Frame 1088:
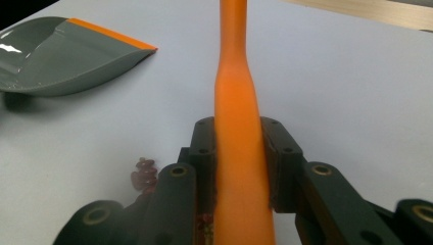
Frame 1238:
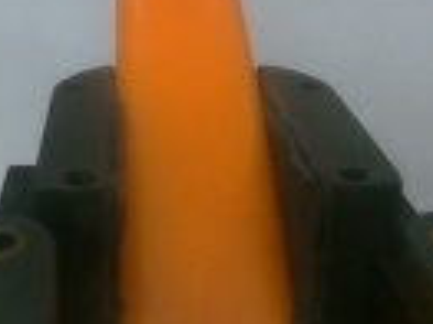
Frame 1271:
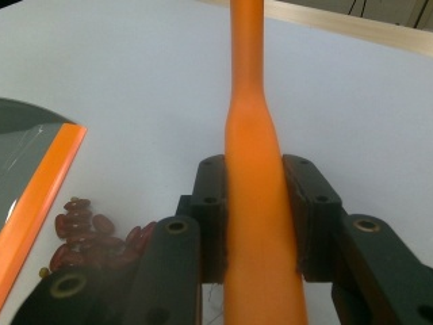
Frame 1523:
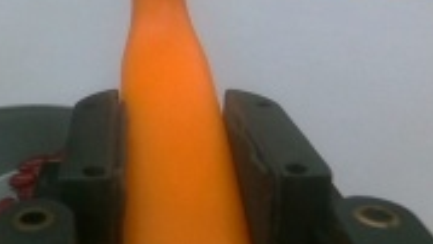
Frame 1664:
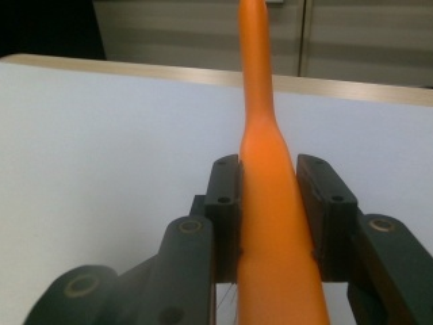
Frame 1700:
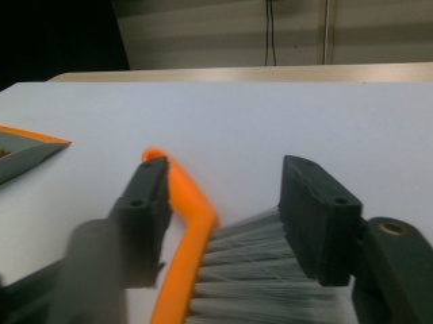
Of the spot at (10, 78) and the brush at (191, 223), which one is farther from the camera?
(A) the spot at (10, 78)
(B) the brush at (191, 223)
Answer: (A) the spot at (10, 78)
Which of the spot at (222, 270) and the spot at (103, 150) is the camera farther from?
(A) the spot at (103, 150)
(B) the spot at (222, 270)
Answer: (A) the spot at (103, 150)
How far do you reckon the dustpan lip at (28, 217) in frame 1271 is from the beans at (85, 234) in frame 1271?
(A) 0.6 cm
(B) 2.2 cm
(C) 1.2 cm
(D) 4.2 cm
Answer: (D) 4.2 cm
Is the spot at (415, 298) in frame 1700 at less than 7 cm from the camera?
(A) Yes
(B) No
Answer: (A) Yes
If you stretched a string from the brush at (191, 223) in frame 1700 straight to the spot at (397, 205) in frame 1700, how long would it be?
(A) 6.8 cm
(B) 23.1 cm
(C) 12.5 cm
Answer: (C) 12.5 cm
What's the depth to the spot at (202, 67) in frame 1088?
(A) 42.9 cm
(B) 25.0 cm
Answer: (B) 25.0 cm
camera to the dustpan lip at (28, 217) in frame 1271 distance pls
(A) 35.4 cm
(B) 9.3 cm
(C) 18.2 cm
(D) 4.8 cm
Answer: (C) 18.2 cm
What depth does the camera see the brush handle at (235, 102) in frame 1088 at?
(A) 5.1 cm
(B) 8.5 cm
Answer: (B) 8.5 cm
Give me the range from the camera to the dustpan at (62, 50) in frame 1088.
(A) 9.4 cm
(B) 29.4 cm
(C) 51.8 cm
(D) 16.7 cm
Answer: (B) 29.4 cm
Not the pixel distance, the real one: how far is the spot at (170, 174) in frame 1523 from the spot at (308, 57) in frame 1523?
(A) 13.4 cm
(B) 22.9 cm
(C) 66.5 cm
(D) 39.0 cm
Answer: (B) 22.9 cm
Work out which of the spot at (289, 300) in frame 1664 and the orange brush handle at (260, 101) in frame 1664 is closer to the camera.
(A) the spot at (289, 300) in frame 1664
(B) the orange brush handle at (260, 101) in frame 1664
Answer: (A) the spot at (289, 300) in frame 1664
